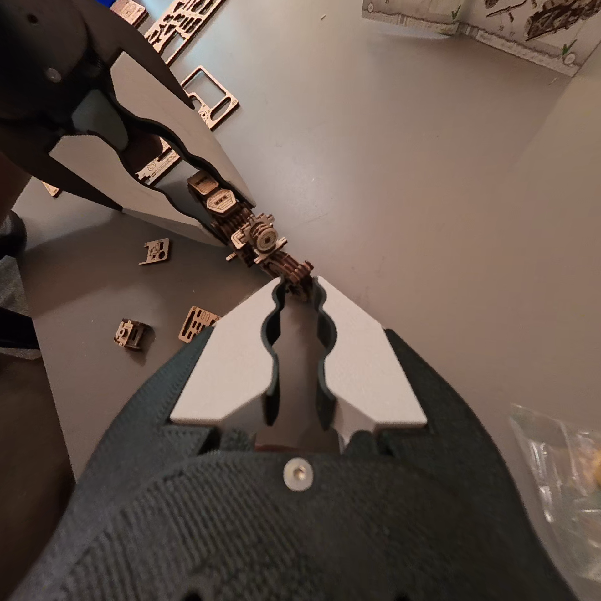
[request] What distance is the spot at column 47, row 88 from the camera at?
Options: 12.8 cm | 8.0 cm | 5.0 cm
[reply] 12.8 cm
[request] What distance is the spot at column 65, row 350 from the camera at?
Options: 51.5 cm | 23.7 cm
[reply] 23.7 cm
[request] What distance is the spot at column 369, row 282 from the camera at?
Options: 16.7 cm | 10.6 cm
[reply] 16.7 cm
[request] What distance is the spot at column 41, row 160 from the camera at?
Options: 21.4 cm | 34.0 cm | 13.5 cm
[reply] 13.5 cm
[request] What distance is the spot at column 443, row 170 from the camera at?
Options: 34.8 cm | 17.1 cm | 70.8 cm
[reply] 17.1 cm
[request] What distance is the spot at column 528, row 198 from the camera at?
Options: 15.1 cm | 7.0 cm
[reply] 15.1 cm
